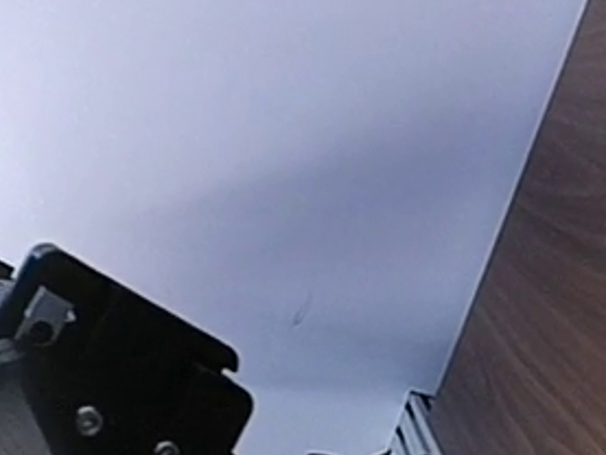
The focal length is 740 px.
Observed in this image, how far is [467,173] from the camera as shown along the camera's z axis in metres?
0.704

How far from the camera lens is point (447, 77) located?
68.5 centimetres

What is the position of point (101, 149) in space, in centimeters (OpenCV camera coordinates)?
(-19.5, -7.4, 69.8)

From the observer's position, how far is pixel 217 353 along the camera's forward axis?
19.6 centimetres

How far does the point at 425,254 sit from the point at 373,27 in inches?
8.90

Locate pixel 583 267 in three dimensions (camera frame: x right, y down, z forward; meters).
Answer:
(0.192, 0.028, 0.485)

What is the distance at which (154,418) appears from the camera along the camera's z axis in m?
0.174

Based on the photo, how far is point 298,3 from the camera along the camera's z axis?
2.206 ft

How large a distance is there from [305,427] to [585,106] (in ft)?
1.422

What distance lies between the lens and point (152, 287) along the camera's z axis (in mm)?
729

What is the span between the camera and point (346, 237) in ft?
2.352

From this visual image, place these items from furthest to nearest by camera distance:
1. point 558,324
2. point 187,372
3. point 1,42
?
1. point 1,42
2. point 558,324
3. point 187,372

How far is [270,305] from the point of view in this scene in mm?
733

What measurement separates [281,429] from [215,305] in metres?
0.153

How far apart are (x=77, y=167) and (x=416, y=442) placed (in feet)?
1.391

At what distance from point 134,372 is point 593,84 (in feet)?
1.620

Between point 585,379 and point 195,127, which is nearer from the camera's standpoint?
point 585,379

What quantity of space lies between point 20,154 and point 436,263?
0.426m

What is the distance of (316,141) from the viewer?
697 mm

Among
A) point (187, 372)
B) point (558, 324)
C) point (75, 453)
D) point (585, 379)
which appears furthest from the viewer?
point (558, 324)

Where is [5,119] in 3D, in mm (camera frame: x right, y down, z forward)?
(-295, -105, 690)

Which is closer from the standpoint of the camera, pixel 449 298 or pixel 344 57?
pixel 344 57

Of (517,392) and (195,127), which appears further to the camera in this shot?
(195,127)
